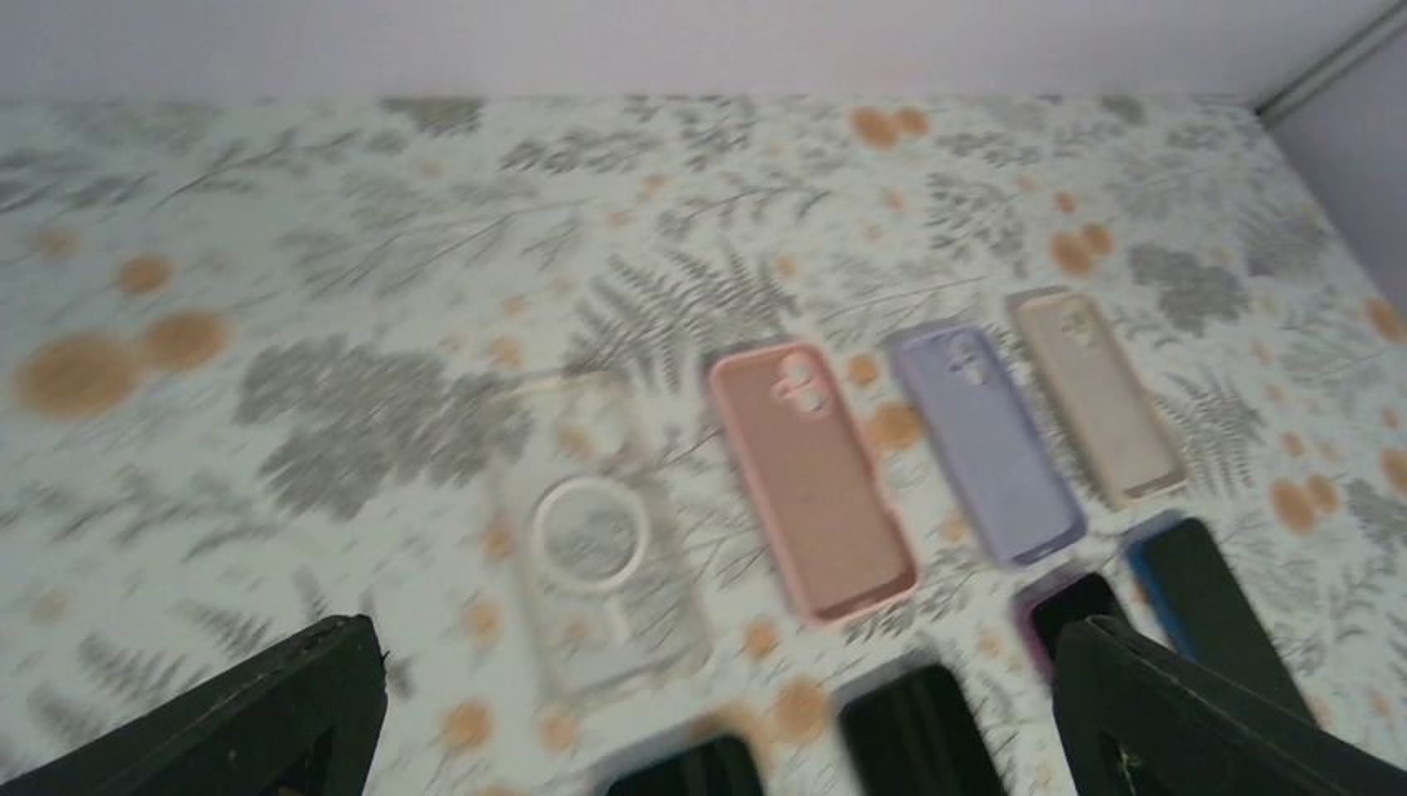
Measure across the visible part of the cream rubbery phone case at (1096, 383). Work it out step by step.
Real size ≈ 15.8 cm
Edges: (1047, 289), (1154, 495)
Size in the image = √((1154 - 1047)² + (495 - 289)²) = 232 px
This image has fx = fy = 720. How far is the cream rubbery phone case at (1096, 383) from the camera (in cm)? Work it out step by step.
Depth = focal length × real size / size in the image = 720 × 15.8 / 232 = 49.0 cm
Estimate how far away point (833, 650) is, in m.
0.359
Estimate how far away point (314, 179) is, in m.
0.372
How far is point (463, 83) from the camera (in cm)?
41.9
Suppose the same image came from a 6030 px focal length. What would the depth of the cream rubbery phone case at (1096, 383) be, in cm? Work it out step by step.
Depth = focal length × real size / size in the image = 6030 × 15.8 / 232 = 410.7 cm
